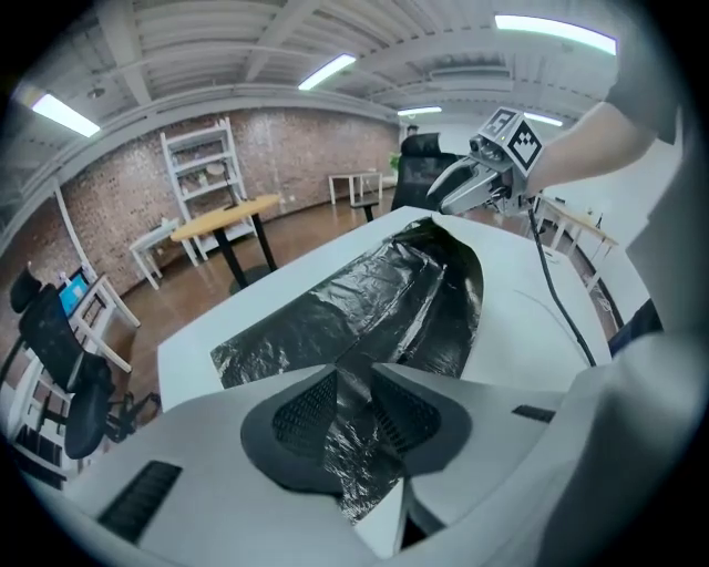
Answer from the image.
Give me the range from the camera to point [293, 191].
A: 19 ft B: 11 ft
B
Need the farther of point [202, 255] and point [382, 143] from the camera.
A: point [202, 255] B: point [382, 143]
B
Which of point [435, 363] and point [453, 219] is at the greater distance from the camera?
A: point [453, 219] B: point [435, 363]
A
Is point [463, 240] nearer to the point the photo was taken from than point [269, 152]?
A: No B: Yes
B
